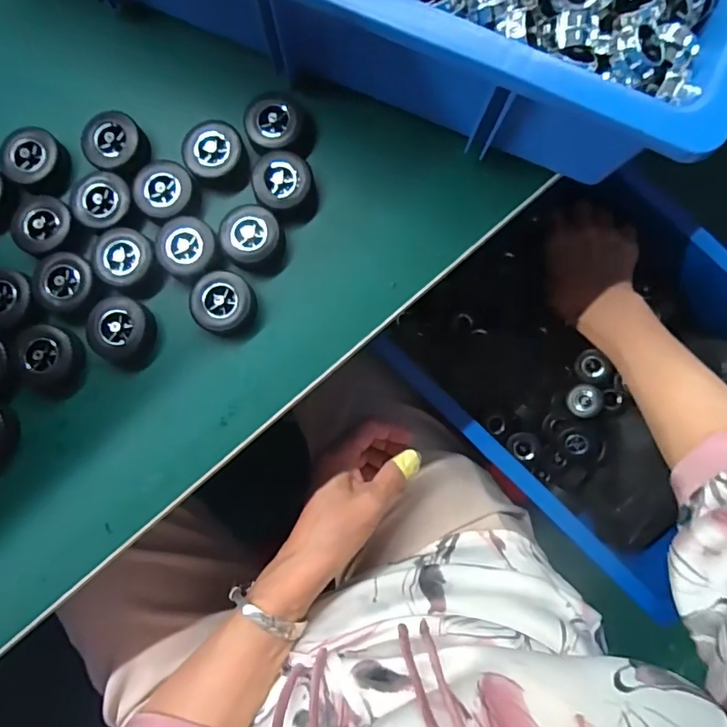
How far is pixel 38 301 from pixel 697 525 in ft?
1.479

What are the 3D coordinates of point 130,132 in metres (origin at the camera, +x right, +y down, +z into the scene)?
(-0.144, -0.142, 0.301)

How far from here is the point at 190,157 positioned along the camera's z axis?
11.81 inches

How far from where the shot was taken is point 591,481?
1.791 feet

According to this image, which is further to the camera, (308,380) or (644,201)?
(644,201)

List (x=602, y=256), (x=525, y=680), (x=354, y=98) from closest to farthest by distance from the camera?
(x=525, y=680), (x=354, y=98), (x=602, y=256)

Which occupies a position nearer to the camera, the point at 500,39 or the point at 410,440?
the point at 500,39

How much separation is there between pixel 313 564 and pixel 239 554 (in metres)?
0.191

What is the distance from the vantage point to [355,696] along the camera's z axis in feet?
1.023

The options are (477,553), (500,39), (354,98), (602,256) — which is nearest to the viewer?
(500,39)

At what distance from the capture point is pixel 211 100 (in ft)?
1.199

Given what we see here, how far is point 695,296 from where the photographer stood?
531 mm

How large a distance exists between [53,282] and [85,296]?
19mm

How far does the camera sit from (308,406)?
54.3 cm

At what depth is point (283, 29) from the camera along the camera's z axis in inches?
10.45

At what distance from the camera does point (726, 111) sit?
0.739ft

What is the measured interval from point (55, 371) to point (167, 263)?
9.4 cm

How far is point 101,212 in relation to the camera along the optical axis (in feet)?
0.989

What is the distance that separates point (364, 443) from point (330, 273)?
173mm

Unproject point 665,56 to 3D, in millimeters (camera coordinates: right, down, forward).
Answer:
(143, -146, 243)

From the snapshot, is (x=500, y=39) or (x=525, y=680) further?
(x=525, y=680)

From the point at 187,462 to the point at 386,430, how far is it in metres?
0.196

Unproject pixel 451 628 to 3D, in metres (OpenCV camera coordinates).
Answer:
(0.059, 0.179, 0.346)
